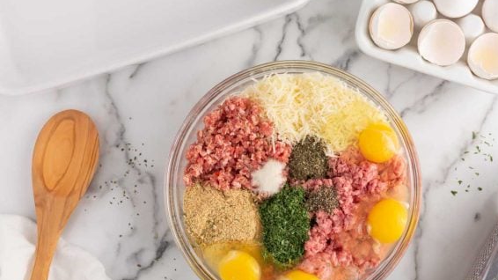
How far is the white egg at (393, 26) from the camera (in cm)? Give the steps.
Endpoints: (390, 2), (390, 50)
Physical size ≈ 4.7 cm
Apparent size = 50 - 2 = 48 px
Focal length ≈ 810 px
Distance from the camera = focal length * physical size / apparent size = 810 * 4.7 / 48 = 79.3 cm
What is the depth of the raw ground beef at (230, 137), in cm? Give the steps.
Endpoints: (187, 150), (290, 150)
Physical size ≈ 9.5 cm
Apparent size = 290 - 187 = 103 px
Distance from the camera = focal length * physical size / apparent size = 810 * 9.5 / 103 = 74.7 cm
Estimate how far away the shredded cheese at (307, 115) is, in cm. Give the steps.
Endpoints: (246, 89), (386, 122)
Physical size ≈ 13.2 cm
Apparent size = sqrt((386 - 246)^2 + (122 - 89)^2) = 144 px
Distance from the camera = focal length * physical size / apparent size = 810 * 13.2 / 144 = 74.2 cm
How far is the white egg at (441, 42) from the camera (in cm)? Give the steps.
Endpoints: (416, 42), (465, 42)
Physical size ≈ 4.7 cm
Apparent size = 465 - 416 = 49 px
Distance from the camera = focal length * physical size / apparent size = 810 * 4.7 / 49 = 77.7 cm
